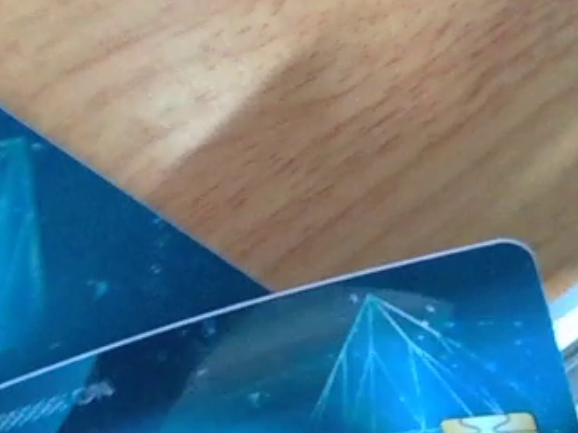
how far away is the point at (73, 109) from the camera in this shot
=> approximately 8.9 centimeters
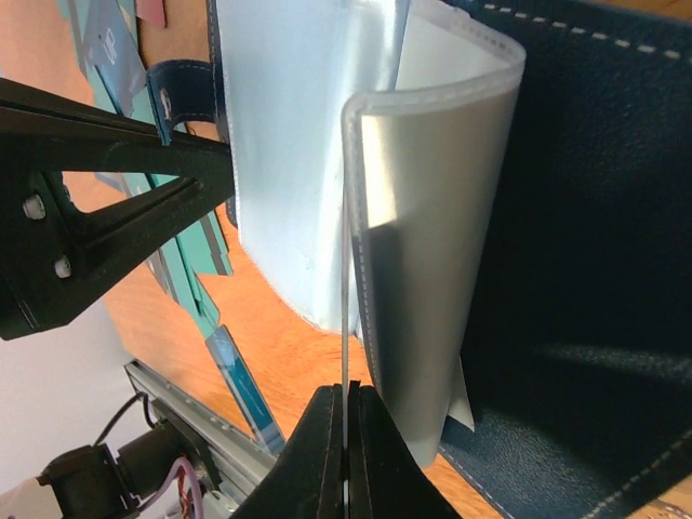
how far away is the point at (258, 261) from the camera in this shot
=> approximately 15.8 centimeters
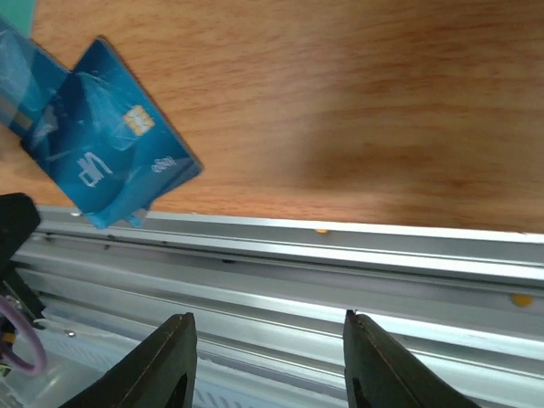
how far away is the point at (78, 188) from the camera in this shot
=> approximately 16.5 centimeters
